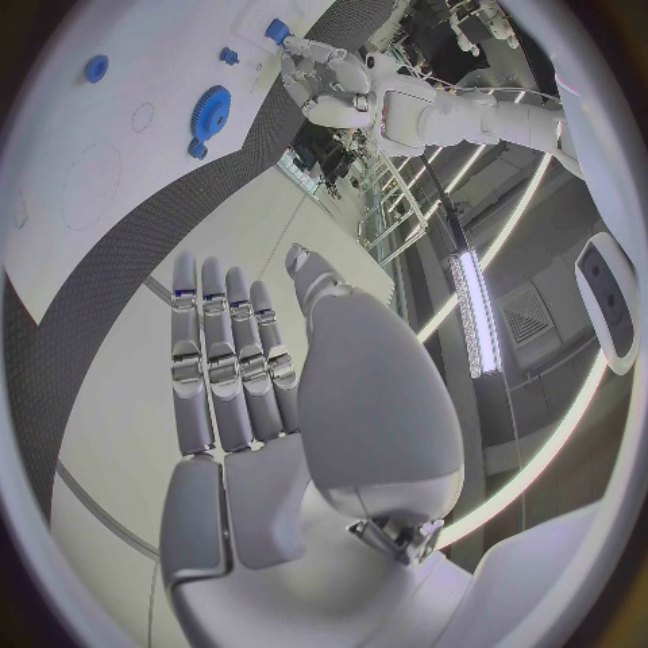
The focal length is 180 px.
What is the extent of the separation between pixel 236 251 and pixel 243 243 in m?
0.06

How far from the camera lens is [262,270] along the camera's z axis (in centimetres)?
100.8

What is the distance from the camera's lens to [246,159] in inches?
13.18

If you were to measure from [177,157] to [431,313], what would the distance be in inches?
110.35

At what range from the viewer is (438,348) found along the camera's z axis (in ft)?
6.95

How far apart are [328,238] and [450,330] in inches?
76.10

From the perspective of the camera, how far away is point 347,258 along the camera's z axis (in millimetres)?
1225

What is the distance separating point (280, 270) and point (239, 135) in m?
0.82

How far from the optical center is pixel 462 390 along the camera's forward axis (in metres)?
1.67

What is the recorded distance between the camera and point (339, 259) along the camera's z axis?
1.20 meters

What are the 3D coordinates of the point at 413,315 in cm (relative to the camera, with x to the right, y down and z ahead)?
(142.2, -9.7, 250.1)

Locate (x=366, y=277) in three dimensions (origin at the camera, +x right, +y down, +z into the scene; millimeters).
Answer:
(354, -272, 1300)

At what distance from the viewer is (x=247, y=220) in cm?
94.7

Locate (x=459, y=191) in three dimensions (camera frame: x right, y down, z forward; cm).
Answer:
(253.4, -190.8, 234.2)

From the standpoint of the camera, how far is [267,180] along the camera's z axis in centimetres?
96.9

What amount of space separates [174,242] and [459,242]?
0.86 meters

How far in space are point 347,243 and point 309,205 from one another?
33.5cm

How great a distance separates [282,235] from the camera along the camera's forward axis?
104.1 cm
